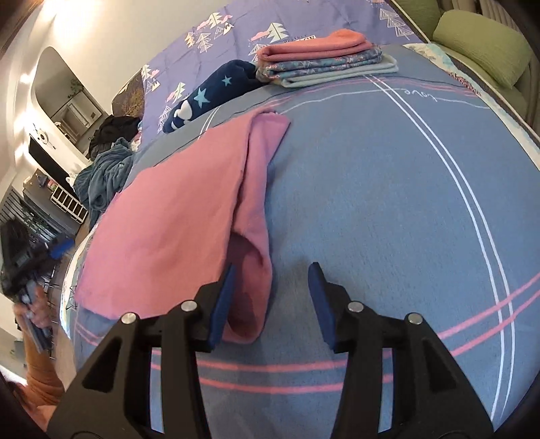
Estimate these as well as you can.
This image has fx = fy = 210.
more distant of the blue-grey bedspread at (387,202) / the spot at pixel (242,81): spot at pixel (242,81)
depth of the spot at pixel (163,84) (cm): 96.4
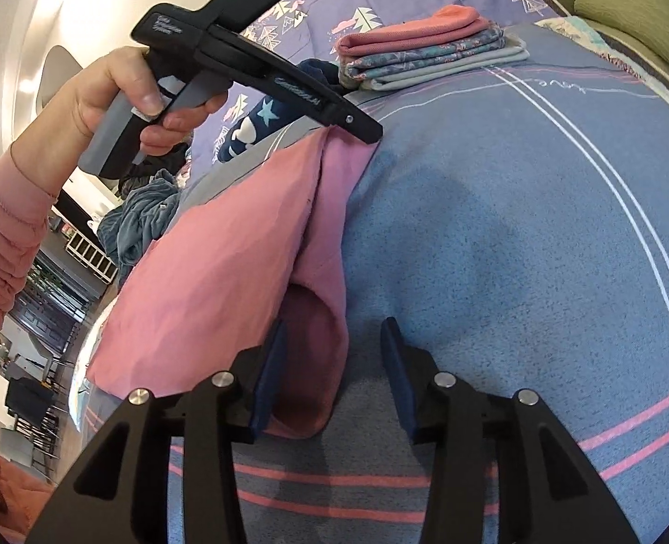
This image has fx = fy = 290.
more distant of the spot at pixel (378,163) / the blue blanket at (518,246): spot at pixel (378,163)
depth of the spot at pixel (344,92) (cm): 42.0
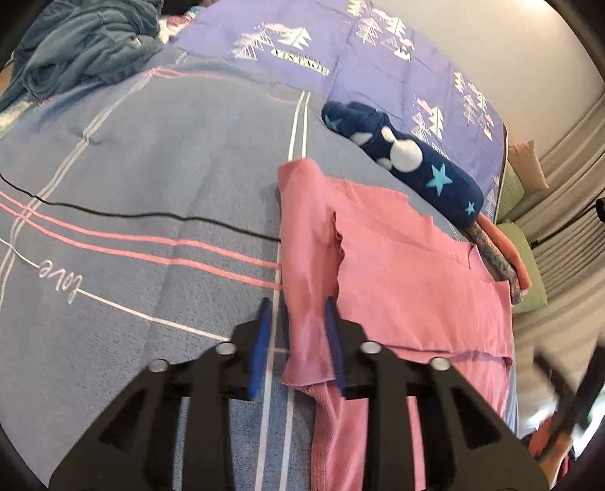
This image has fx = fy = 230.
more distant of the striped bedspread at (151,150) / the spot at pixel (450,181): spot at pixel (450,181)
depth of the purple quilt at (340,49) (cm): 56.0
